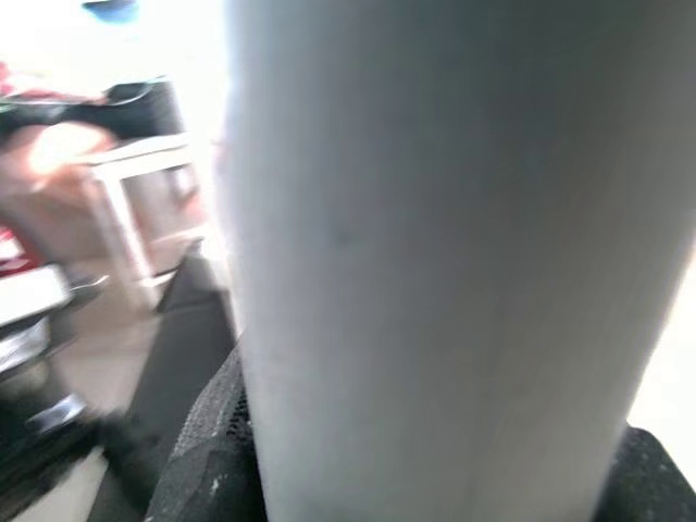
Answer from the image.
Prompt: Identify whichever of the point at (451,54) and the point at (46,348) lies farther from the camera.
A) the point at (451,54)
B) the point at (46,348)
Response: B

Prompt: How far is the point at (263,439) to the point at (472,239)?
A) 0.020 m
B) 0.040 m
Response: B

Prompt: What's the camera's distance to the point at (458,16)?
A) 0.013 m
B) 0.067 m
C) 0.039 m
D) 0.022 m
Response: C

Prompt: Distance from the point at (458,16) to the point at (562,115)?
Response: 0.013 m

Prompt: Taking depth into account, what's the distance between the point at (451,54) and the point at (46,348)?
A) 0.085 m
B) 0.134 m
Response: B

